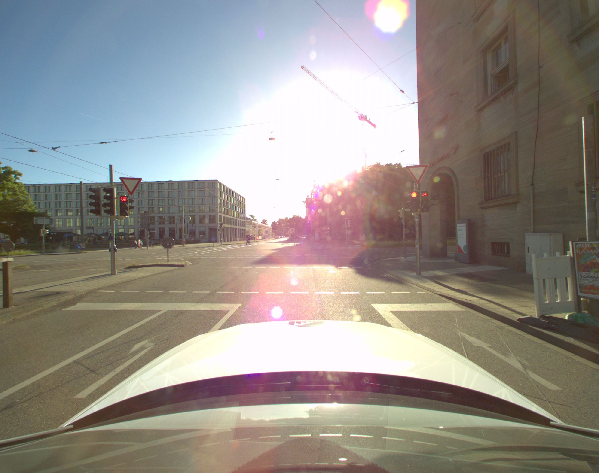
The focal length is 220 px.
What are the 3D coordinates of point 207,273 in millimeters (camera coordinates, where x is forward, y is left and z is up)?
(9397, 4018, -1591)

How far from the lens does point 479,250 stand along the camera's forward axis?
9.67m

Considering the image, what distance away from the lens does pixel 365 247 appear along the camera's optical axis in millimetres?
24561

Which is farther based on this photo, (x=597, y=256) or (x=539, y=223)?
(x=539, y=223)

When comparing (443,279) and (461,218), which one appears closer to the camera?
(443,279)

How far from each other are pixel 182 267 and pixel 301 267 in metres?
5.94

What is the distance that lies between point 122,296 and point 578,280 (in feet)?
31.7

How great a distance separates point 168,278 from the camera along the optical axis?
8537 millimetres

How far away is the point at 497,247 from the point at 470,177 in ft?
10.8

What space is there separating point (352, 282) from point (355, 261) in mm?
6295

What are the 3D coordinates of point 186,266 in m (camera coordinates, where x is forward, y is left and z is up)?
(11.54, 6.02, -1.61)

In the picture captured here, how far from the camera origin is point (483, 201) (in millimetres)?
9294

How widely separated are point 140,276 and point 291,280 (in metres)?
6.05

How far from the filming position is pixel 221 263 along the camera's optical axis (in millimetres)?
13236

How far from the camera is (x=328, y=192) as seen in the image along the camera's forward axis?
149 ft

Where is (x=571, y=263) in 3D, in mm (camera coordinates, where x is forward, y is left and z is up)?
(3666, -4375, -453)

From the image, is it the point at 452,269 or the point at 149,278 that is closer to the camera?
the point at 149,278

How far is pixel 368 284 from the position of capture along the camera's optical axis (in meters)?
7.22

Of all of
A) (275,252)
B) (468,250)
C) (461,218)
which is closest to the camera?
(468,250)

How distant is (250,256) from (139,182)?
9.39m

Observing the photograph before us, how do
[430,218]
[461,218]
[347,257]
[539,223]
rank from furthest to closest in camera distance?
[347,257]
[430,218]
[461,218]
[539,223]

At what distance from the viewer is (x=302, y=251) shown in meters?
22.0

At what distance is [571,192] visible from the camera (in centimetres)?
625
